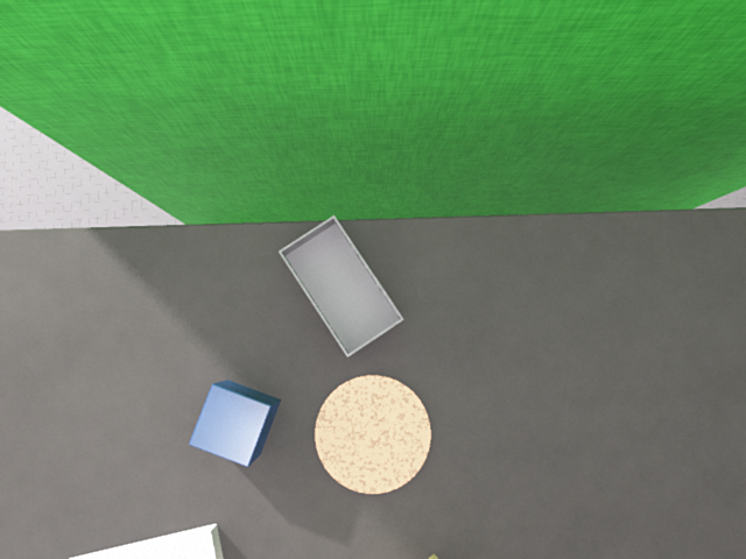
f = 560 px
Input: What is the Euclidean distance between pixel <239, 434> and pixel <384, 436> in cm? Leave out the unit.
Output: 11.2
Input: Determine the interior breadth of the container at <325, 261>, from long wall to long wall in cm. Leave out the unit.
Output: 4.9
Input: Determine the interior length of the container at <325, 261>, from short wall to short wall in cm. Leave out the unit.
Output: 9.5
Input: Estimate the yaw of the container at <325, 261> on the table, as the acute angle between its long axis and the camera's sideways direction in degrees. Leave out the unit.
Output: 56
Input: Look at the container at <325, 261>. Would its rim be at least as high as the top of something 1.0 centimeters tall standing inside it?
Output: Yes
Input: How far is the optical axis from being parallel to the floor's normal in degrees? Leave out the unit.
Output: 7
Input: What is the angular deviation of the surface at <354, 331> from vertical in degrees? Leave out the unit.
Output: 90
